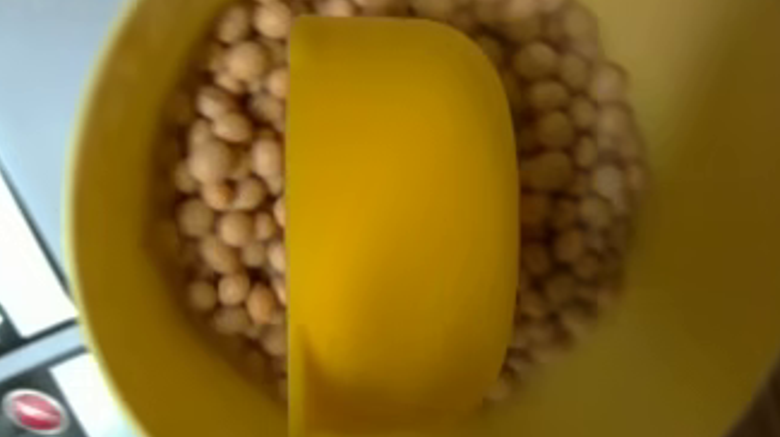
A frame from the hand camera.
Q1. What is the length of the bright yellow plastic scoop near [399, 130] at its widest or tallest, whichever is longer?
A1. roughly 2.1 inches

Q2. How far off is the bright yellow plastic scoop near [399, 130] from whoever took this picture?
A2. roughly 3.7 inches

